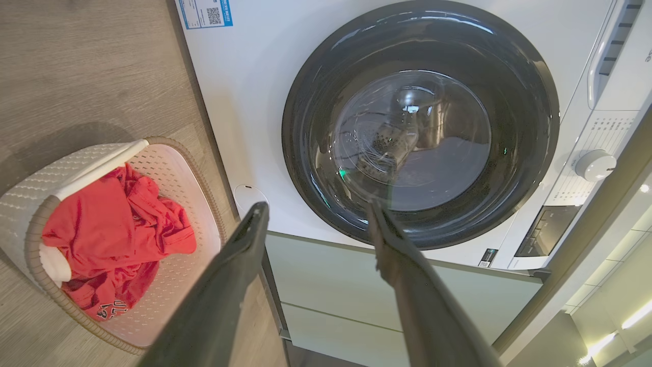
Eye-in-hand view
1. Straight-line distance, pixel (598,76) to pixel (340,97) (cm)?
39.8 cm.
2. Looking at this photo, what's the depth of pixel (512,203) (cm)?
47.4 cm.
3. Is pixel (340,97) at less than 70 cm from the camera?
Yes.
